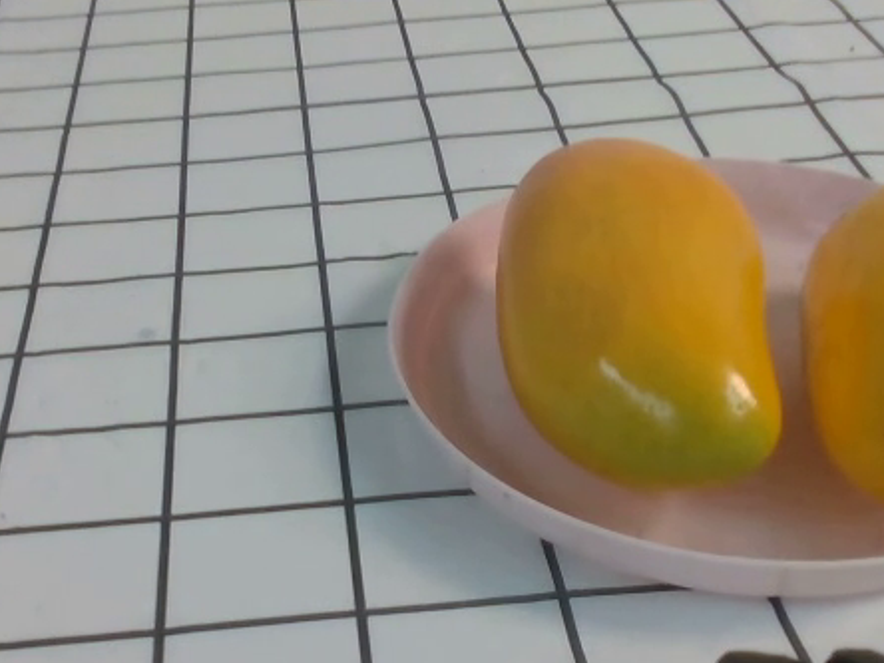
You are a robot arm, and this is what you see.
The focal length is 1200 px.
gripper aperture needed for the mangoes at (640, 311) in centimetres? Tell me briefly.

6.3 cm, roughly.

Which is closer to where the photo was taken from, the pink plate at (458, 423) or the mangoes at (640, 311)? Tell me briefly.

The mangoes, I think.

